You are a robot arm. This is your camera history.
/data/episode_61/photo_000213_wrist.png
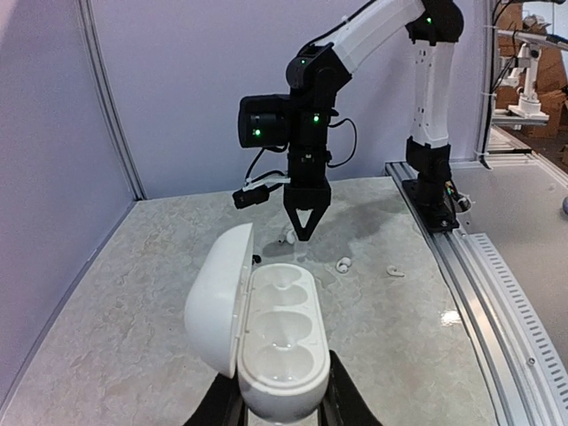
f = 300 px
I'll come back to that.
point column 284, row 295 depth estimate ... 9.4 centimetres
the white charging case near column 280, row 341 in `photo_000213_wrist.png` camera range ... 7.9 centimetres
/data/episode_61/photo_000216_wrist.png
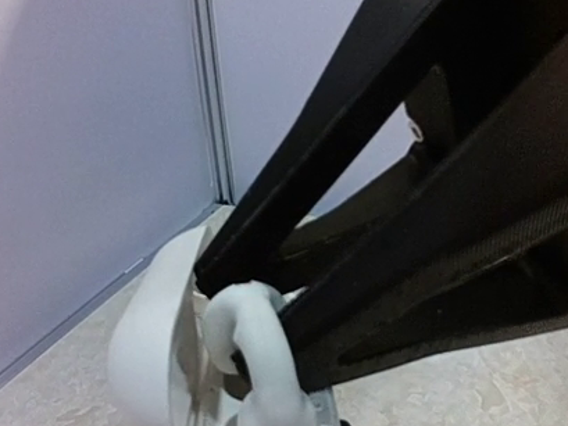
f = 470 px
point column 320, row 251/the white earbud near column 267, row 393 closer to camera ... The white earbud near column 267, row 393
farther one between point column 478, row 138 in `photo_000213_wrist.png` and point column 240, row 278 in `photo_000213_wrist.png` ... Point column 478, row 138 in `photo_000213_wrist.png`
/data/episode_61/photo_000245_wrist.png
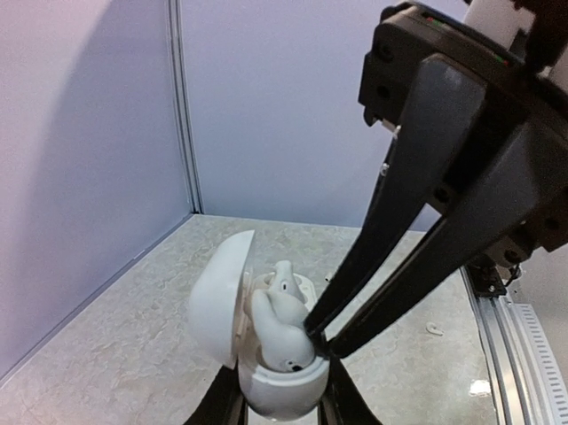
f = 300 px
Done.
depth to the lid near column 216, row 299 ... 6.9 centimetres
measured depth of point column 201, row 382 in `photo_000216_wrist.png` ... 7.6 centimetres
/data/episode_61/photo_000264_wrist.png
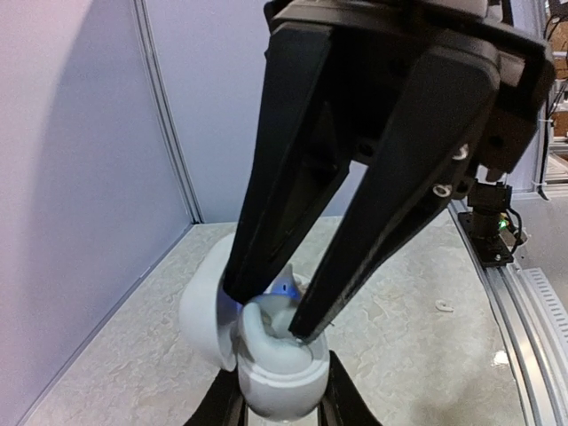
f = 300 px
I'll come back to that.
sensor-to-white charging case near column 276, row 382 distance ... 6.2 centimetres
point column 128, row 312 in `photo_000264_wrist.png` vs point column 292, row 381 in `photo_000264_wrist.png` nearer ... Point column 292, row 381 in `photo_000264_wrist.png`
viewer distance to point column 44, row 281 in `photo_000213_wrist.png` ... 47.4 centimetres
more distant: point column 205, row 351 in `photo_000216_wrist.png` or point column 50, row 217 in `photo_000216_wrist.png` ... Point column 50, row 217 in `photo_000216_wrist.png`
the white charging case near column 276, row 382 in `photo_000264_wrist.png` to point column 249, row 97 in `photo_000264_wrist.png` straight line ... 76.0 centimetres
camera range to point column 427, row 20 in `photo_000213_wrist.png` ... 37.2 centimetres
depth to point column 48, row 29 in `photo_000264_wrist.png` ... 41.9 centimetres
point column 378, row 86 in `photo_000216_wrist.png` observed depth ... 7.7 centimetres
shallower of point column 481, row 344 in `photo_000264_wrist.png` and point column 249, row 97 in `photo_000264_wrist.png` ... Point column 481, row 344 in `photo_000264_wrist.png`
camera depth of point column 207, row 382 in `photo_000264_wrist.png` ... 37.6 centimetres
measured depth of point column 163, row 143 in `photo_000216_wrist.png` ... 77.8 centimetres
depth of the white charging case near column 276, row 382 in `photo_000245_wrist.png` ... 6.2 centimetres
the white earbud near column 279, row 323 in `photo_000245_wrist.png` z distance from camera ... 7.1 centimetres
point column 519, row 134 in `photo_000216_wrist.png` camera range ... 5.6 centimetres
